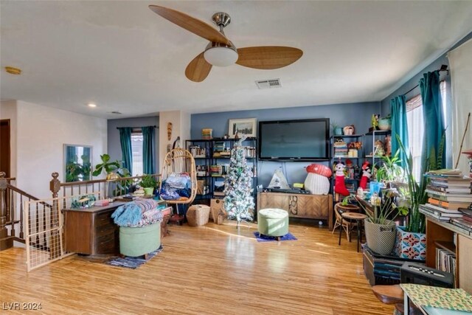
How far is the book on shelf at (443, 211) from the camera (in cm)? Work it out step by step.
Opposite edges: (419, 206), (461, 215)
Physical span ≈ 32.9 cm
Apparent span = √((461 - 419)² + (215 - 206)²) = 43 px
Focal length ≈ 220 px
Depth = focal length × physical span / apparent span = 220 × 32.9 / 43 = 168.3 cm
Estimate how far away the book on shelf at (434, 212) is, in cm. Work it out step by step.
Opposite edges: (419, 207), (450, 219)
Physical span ≈ 27.4 cm
Apparent span = √((450 - 419)² + (219 - 207)²) = 33 px
Depth = focal length × physical span / apparent span = 220 × 27.4 / 33 = 182.7 cm
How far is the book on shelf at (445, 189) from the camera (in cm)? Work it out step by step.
Opposite edges: (426, 187), (471, 190)
Physical span ≈ 34.4 cm
Apparent span = √((471 - 426)² + (190 - 187)²) = 45 px
Depth = focal length × physical span / apparent span = 220 × 34.4 / 45 = 168.2 cm
